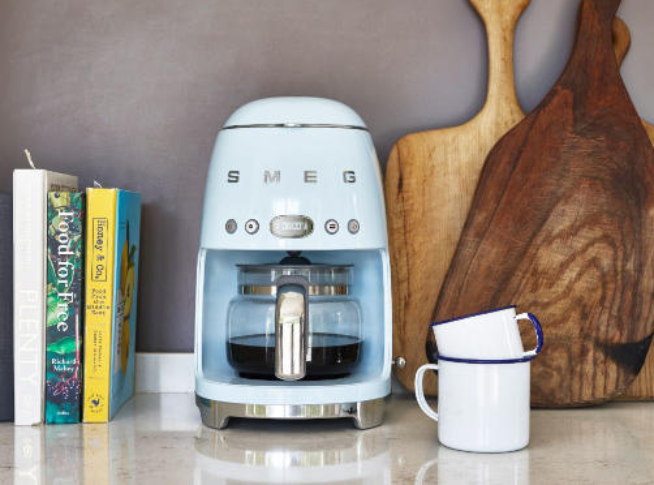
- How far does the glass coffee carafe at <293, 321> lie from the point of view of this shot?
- 1.26m
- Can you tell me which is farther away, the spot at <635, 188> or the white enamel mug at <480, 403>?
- the spot at <635, 188>
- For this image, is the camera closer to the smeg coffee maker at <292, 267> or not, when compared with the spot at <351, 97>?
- yes
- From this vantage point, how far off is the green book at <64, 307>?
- 1.39m
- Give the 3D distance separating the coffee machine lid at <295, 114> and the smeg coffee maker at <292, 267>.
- 0.17m
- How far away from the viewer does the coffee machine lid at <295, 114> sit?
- 1.35m
